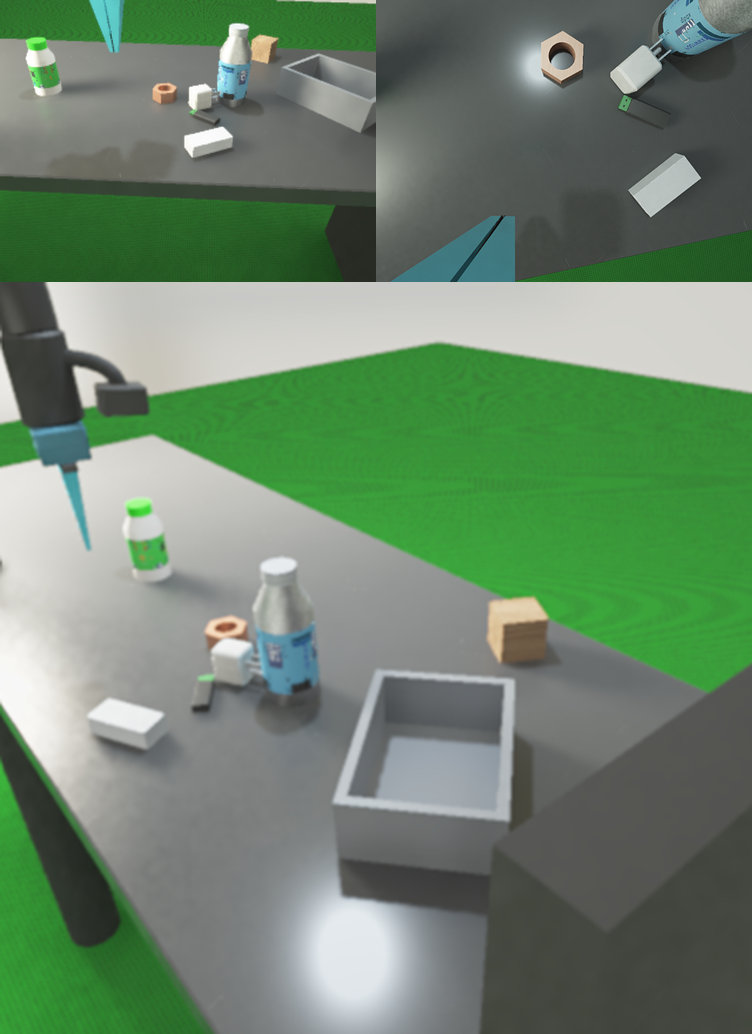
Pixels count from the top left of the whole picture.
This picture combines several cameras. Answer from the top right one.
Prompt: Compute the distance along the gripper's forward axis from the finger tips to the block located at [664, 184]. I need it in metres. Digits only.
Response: 0.108

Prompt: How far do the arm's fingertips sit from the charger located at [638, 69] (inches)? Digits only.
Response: 6.4

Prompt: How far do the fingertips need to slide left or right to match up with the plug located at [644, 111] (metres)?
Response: 0.112 to the right

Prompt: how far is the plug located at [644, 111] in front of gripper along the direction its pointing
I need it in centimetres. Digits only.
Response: 11.8

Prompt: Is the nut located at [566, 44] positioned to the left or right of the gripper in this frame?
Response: right

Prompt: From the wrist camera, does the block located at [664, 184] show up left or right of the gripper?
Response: right

